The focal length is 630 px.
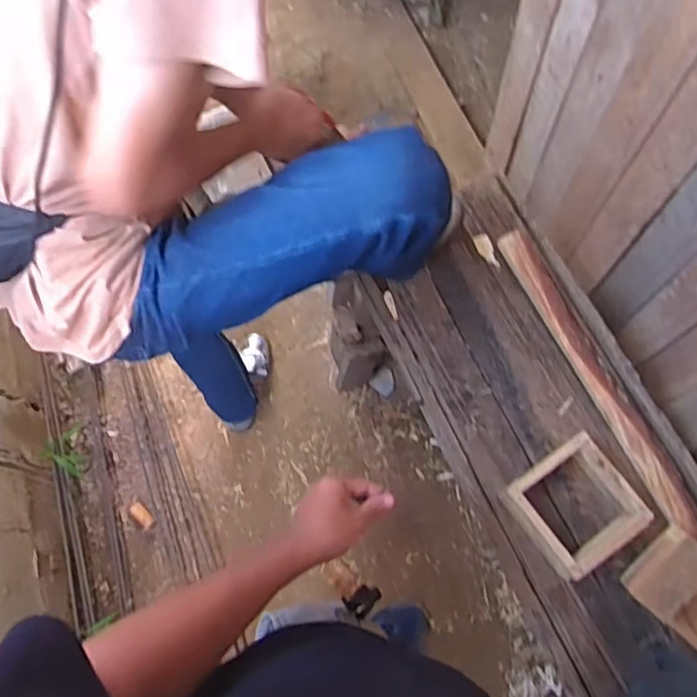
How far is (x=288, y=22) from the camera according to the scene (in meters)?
1.880

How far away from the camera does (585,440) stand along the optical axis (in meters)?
0.901

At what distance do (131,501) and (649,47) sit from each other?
4.782 feet

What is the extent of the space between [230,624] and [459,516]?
105.7cm

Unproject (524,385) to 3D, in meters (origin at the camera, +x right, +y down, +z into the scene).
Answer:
(0.284, 0.060, 1.008)

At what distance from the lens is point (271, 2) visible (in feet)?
6.448

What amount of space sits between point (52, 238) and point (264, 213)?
223 millimetres

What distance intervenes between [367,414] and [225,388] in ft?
1.246

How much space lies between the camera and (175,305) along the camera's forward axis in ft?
2.229

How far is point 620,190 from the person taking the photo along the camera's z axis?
104.1cm

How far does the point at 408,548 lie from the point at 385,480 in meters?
0.172

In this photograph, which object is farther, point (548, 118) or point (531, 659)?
point (531, 659)

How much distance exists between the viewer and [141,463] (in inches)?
63.86

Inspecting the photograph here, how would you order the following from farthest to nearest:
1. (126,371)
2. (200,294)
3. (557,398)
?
1. (126,371)
2. (557,398)
3. (200,294)

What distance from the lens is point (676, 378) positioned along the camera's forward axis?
1057 mm

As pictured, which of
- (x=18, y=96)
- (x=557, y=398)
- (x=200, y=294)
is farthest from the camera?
(x=557, y=398)

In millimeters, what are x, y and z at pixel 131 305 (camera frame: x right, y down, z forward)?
(-242, -48, 700)

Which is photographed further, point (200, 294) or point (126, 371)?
point (126, 371)

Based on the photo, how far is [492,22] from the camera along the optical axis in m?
2.042

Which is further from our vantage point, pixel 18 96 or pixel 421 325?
pixel 421 325

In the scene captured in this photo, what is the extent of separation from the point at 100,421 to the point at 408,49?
55.51 inches

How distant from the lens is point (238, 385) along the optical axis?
1.490 m

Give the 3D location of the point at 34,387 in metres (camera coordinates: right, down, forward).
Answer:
(-0.822, 0.101, 1.639)
